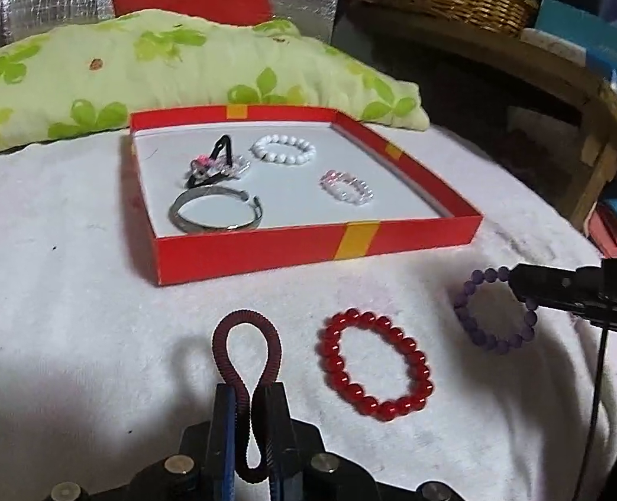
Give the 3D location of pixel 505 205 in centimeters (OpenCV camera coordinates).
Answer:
(26.9, -6.8, 44.0)

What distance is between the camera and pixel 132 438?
0.123m

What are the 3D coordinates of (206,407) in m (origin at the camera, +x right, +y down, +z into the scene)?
(-0.043, 0.069, 0.144)

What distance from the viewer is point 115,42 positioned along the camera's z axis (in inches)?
14.96

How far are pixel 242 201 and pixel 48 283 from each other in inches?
6.03

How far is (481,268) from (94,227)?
30.3cm

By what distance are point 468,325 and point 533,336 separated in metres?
0.050

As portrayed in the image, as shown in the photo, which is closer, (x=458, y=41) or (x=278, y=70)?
(x=278, y=70)

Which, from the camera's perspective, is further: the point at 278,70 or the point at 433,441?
the point at 278,70

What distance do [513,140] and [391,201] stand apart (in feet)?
2.501

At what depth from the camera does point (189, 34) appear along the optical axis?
43.7 cm

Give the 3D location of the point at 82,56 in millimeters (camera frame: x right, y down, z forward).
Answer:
(-271, -266, 353)

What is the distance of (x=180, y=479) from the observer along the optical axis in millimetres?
64

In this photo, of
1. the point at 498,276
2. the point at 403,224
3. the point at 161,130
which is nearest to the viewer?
the point at 498,276

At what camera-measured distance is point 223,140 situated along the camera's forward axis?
297 millimetres

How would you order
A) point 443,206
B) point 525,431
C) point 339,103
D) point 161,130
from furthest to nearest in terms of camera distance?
point 339,103 → point 161,130 → point 443,206 → point 525,431

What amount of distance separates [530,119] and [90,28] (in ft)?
3.240

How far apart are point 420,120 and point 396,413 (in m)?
0.574

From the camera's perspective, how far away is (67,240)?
0.695 feet

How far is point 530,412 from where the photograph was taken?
6.96 inches

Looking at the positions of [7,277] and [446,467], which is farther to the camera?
[7,277]

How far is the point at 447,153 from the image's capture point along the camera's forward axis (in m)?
0.558

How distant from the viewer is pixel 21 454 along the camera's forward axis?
9.8 cm
